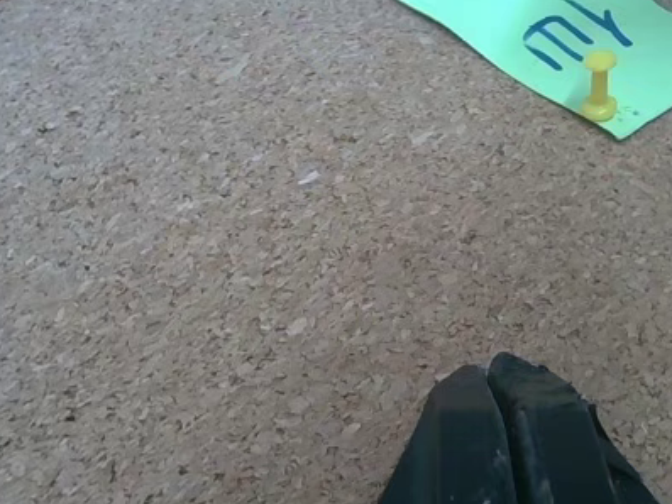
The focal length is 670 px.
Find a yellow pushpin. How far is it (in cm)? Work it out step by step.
Location: (600, 105)
Opposite edges: (598, 120), (603, 51)
Apparent size = sqrt((603 - 598)^2 + (120 - 51)^2) = 69 px
True size ≈ 1.5 cm
Depth = focal length * true size / apparent size = 670 * 1.5 / 69 = 14.6 cm
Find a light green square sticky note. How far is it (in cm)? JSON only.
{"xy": [532, 4], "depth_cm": 17.1}
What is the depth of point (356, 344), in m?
0.112
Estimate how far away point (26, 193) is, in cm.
13.1
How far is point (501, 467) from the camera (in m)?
0.071
